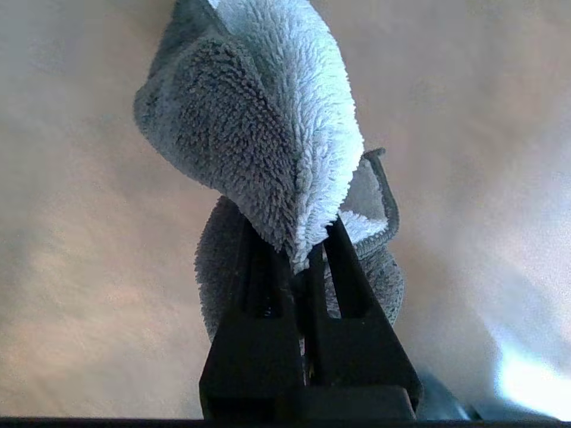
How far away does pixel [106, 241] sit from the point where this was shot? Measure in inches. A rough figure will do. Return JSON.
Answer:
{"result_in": 12}
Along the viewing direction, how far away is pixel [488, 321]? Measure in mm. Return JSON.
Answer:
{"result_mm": 499}
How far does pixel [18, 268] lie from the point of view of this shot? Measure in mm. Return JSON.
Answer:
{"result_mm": 298}
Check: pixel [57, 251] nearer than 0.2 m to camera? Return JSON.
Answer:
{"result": false}
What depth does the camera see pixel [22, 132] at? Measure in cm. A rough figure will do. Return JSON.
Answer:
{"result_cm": 25}
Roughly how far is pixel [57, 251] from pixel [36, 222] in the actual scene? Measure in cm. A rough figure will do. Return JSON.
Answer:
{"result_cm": 3}
